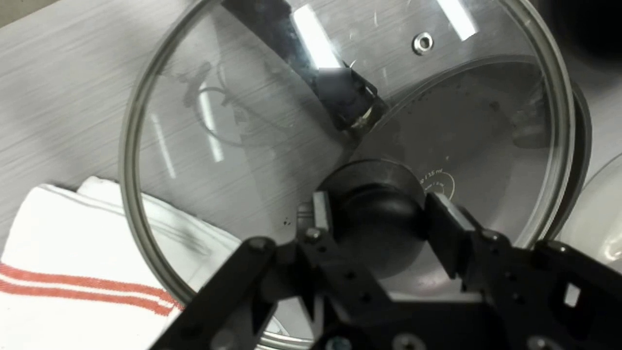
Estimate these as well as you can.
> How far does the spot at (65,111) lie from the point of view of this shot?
The depth is 10.1 in.
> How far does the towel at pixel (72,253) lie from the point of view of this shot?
The depth is 11.5 in.
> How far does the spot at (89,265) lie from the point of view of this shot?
The depth is 11.8 in.
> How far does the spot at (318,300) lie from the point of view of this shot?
The depth is 4.2 in.
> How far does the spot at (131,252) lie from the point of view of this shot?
The depth is 12.1 in.
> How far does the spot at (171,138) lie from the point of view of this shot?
The depth is 11.2 in.
